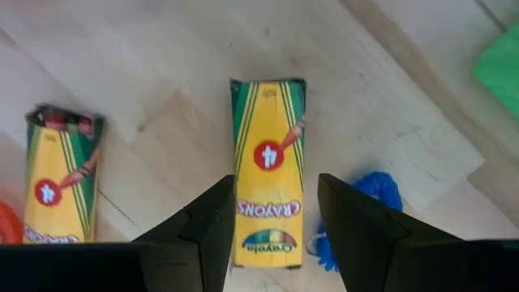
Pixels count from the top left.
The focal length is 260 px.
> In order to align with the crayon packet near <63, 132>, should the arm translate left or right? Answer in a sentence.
I'm going with left.
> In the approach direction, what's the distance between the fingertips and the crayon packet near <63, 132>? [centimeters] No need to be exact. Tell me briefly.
Estimated 3 centimetres.
